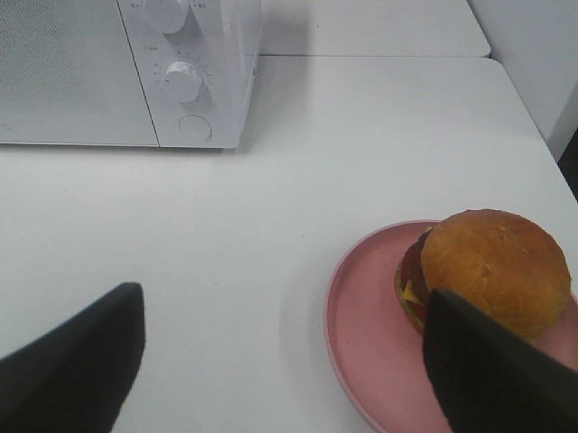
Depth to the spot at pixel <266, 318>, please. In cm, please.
38.0
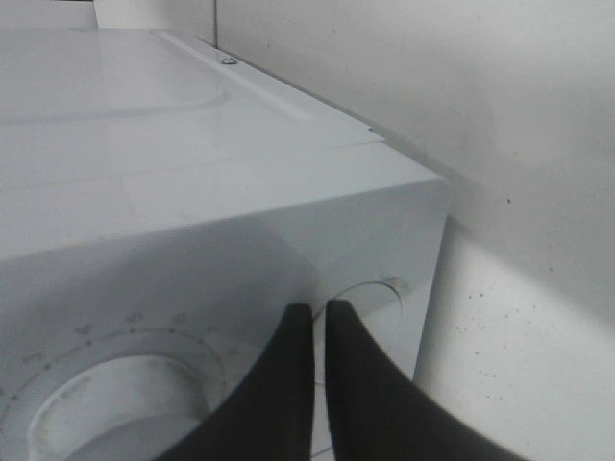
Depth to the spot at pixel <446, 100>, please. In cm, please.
15.0
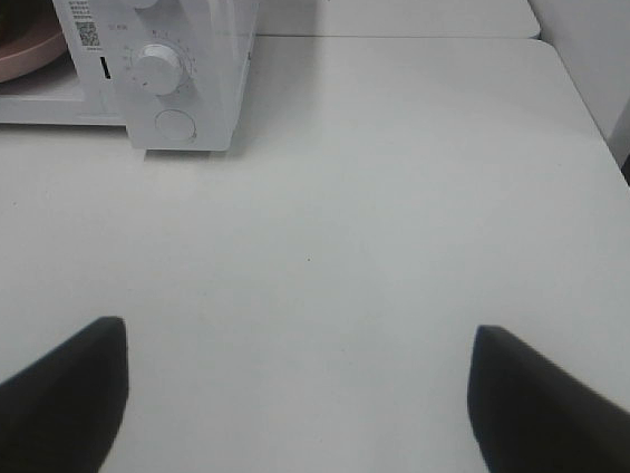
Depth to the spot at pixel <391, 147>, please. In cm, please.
54.0
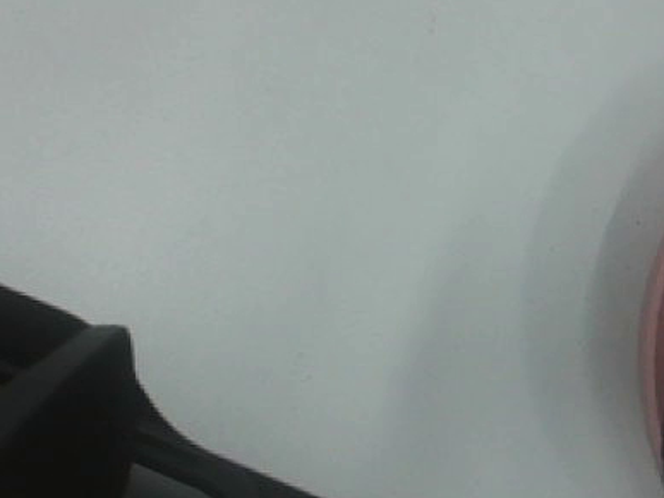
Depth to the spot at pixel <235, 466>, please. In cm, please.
29.7
